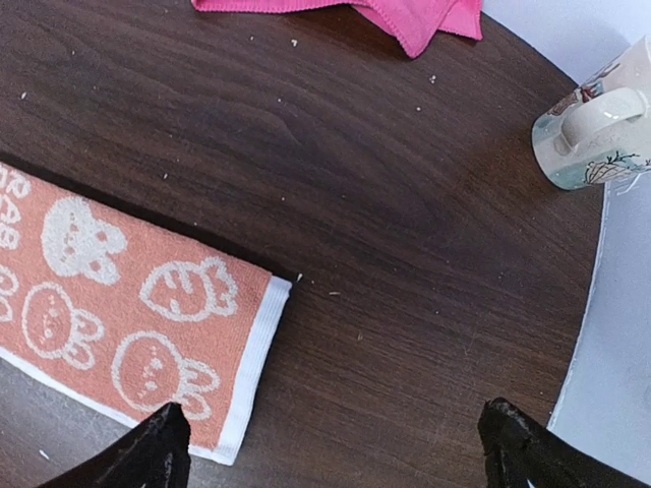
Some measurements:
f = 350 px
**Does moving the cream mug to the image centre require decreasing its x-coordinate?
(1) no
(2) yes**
2

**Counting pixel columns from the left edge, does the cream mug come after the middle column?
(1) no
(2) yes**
2

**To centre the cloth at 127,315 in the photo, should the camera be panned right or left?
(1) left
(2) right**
1

